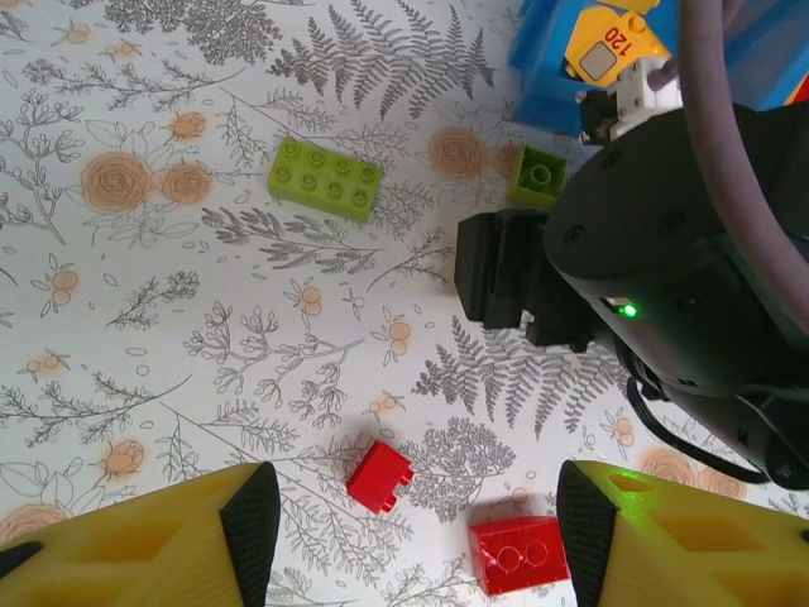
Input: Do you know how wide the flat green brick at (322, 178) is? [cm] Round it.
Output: That'd be about 4 cm.
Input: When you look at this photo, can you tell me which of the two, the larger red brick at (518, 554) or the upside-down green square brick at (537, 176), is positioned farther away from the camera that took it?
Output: That's the upside-down green square brick.
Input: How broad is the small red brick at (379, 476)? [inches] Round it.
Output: Probably around 1 in.
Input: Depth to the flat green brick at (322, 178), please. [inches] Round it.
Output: Depth: 12 in.
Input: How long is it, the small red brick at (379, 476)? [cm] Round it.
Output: around 3 cm
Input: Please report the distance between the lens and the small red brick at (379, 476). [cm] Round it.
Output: 25 cm from the camera.
